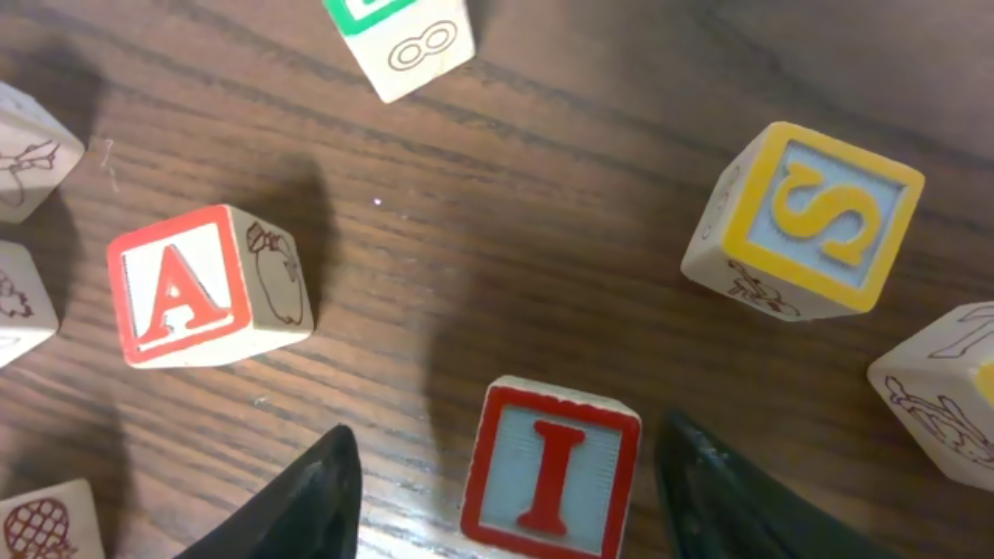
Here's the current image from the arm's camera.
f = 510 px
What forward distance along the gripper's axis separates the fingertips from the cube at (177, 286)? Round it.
2 centimeters

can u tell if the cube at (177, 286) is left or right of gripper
left

